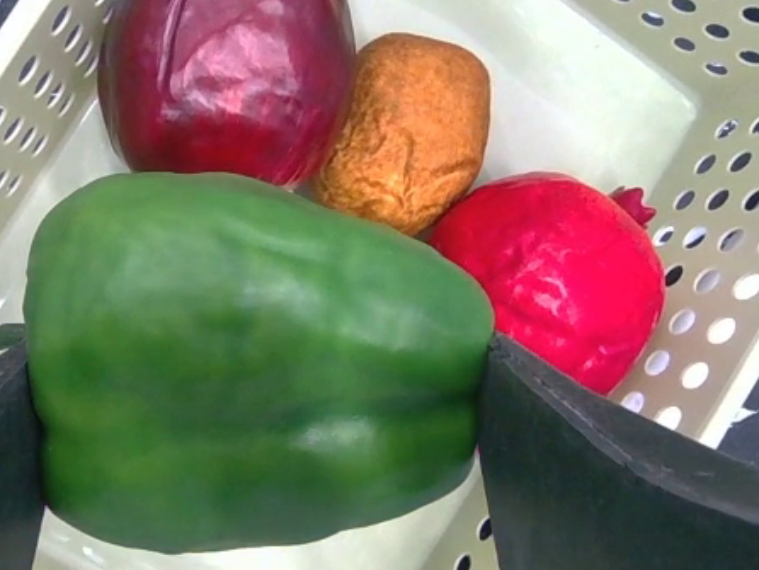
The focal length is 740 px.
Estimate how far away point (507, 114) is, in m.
0.269
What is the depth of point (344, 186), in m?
0.225
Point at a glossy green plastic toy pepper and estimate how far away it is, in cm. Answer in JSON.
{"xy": [259, 332], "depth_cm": 11.6}
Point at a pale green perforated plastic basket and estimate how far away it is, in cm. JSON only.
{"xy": [715, 74], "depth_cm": 25.9}
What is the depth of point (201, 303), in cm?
11.4
